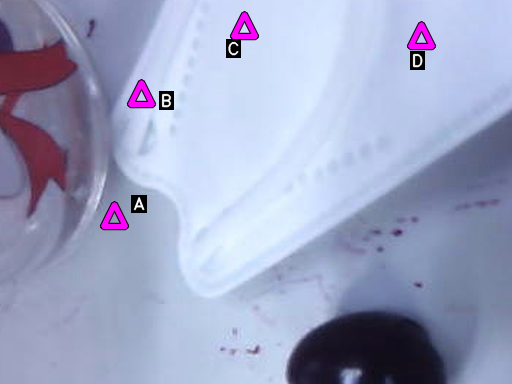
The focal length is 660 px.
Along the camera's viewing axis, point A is 16 cm out.
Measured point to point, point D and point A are 9 cm apart.
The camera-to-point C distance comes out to 13 cm.
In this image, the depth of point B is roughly 15 cm.
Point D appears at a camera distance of 10 cm.
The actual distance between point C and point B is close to 3 cm.
